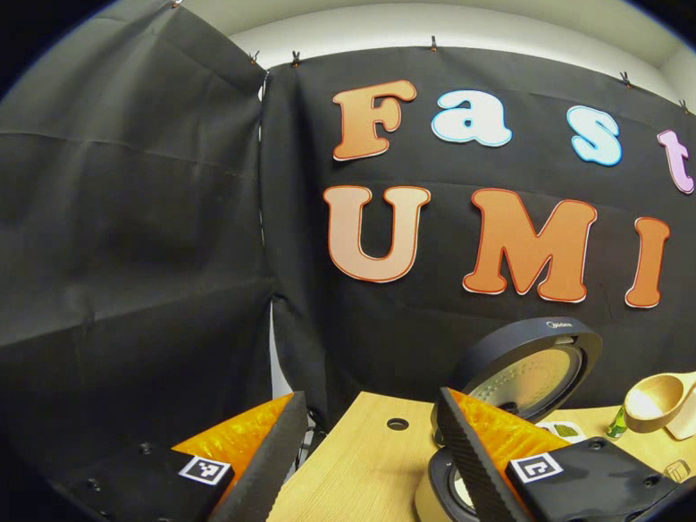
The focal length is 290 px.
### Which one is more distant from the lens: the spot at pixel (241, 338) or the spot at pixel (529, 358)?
The spot at pixel (241, 338)

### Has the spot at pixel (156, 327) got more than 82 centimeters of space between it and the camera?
No

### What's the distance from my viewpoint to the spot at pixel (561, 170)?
61.1 centimeters

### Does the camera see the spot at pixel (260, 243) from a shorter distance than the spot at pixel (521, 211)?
No

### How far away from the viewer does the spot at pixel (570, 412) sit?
54.8 centimeters

